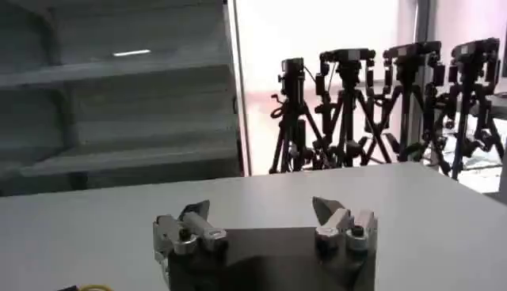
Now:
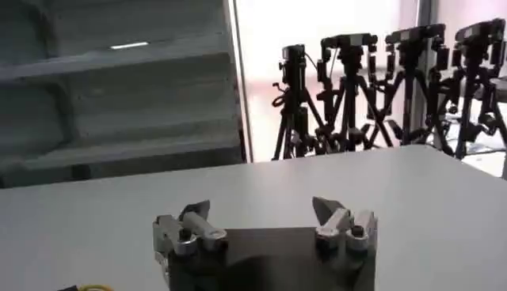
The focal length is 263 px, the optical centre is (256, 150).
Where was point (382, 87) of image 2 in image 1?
[379, 101]
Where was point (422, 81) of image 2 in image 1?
[419, 96]
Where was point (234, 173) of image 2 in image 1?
[233, 185]
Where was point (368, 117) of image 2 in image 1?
[366, 130]
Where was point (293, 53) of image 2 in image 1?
[292, 66]
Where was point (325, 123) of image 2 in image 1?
[323, 136]
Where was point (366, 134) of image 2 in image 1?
[363, 148]
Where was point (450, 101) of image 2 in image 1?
[446, 116]
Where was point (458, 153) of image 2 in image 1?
[455, 166]
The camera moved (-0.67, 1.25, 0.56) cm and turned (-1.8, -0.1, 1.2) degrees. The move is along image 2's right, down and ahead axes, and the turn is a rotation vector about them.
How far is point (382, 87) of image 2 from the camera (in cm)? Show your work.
Same point in image 1: (379, 101)
Lens distortion: small
With the camera's turn undone = (379, 101) rotated by (1.8, 0.1, -1.2) degrees = (379, 90)
Disparity in x = 379 − 382 = -3 px, too small to triangulate
Depth ≈ 130.6 cm
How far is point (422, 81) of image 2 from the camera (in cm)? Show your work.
Same point in image 1: (419, 96)
Lens distortion: small
With the camera's turn undone = (419, 96) rotated by (1.8, 0.1, -1.2) degrees = (420, 84)
Disparity in y = 84 − 81 = 3 px, too small to triangulate
Depth ≈ 118.0 cm
